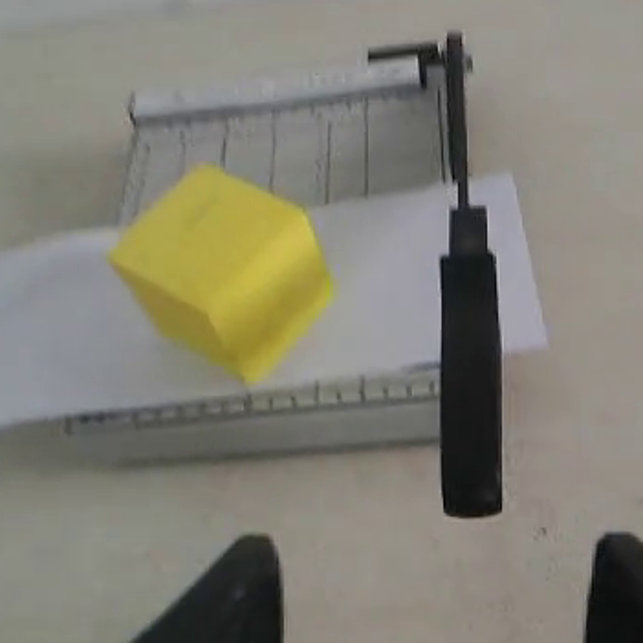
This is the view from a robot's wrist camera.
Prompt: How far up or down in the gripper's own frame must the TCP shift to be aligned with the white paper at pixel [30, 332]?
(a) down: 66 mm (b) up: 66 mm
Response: a

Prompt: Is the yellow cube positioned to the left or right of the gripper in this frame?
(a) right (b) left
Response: b

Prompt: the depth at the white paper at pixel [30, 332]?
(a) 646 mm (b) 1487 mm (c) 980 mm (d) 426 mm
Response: d

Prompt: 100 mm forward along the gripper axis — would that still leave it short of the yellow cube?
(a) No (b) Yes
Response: b

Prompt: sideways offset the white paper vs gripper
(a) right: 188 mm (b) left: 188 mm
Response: b

